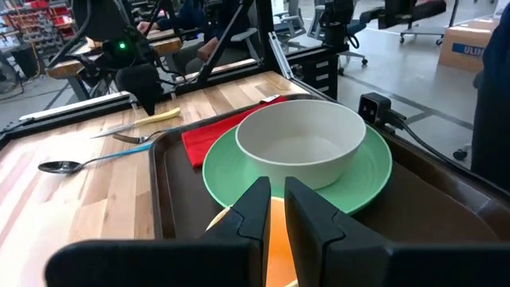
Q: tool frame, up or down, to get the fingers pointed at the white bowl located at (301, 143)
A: Down
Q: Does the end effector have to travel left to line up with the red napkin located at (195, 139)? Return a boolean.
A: True
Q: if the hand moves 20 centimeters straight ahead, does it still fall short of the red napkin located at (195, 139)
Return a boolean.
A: True
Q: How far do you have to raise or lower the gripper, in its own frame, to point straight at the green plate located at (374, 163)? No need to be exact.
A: 8 centimeters down
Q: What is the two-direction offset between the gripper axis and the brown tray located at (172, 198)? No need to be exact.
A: 14 centimeters left, 15 centimeters down
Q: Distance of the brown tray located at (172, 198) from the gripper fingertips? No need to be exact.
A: About 31 centimeters
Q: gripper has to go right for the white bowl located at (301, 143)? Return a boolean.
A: True
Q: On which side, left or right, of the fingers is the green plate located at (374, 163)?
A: Right
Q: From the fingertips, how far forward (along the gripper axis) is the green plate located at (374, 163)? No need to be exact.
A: About 22 centimeters
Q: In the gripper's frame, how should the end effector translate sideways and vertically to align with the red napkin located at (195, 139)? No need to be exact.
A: 13 centimeters left, 10 centimeters down
